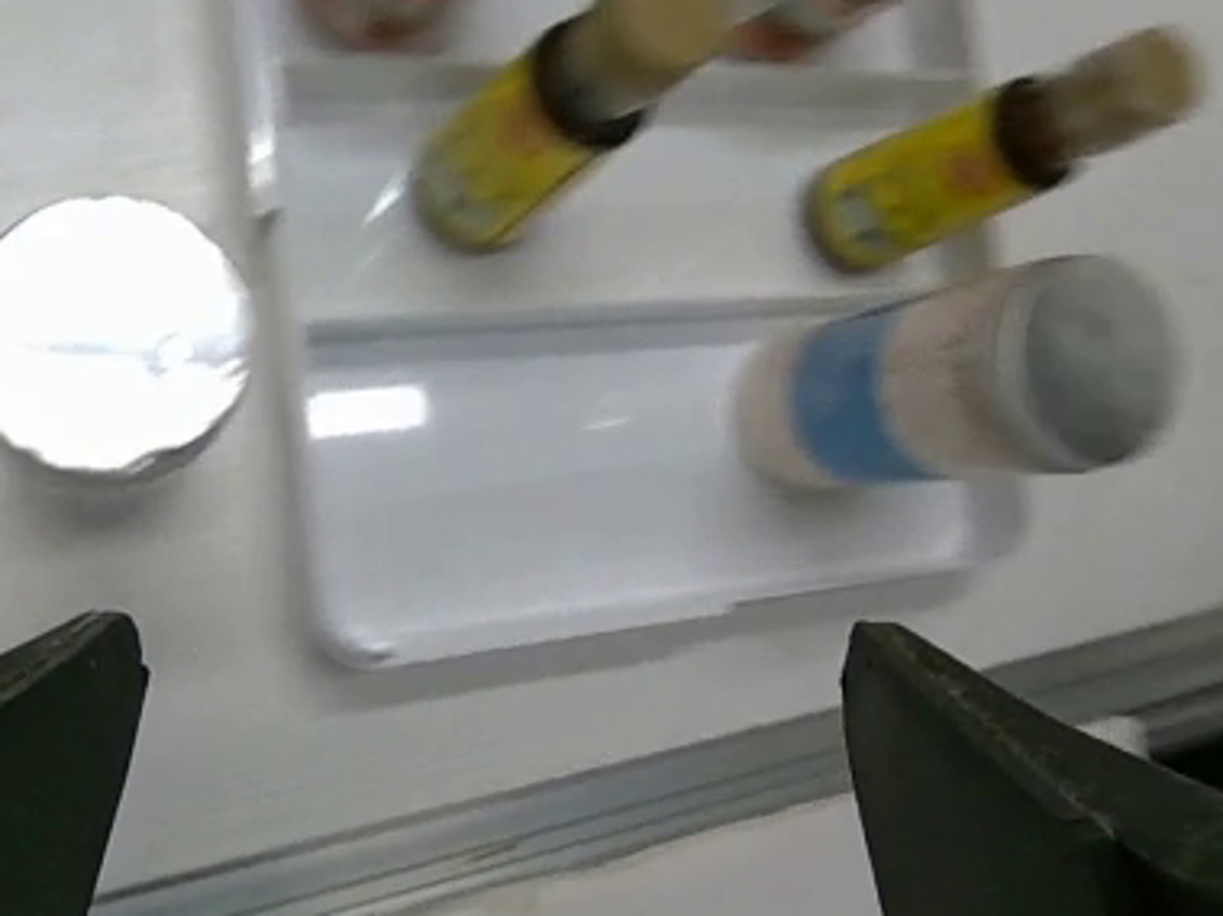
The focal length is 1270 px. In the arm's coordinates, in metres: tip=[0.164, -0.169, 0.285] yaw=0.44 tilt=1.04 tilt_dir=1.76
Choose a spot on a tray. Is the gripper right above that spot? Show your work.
Tray: pixel (524, 459)
Where the gripper would land: (191, 639)
Gap right in the image: about 0.109 m
Gap up in the image: about 0.062 m
Image right, in the arm's axes = (cos(yaw), sin(yaw)) = (cos(0.44), sin(0.44)) = (0.905, 0.426)
Image up, in the arm's axes = (-sin(yaw), cos(yaw)) = (-0.426, 0.905)
Move = gap right * image right + gap up * image up = 0.109 * (0.905, 0.426) + 0.062 * (-0.426, 0.905) = (0.072, 0.103) m
Goal = tip + move = (0.164, -0.169) + (0.072, 0.103) = (0.236, -0.066) m
Distance to move = sqrt(0.072^2 + 0.103^2) = 0.126 m
Lined up (within 0.02 m)? 0.126 >= 0.02, so no
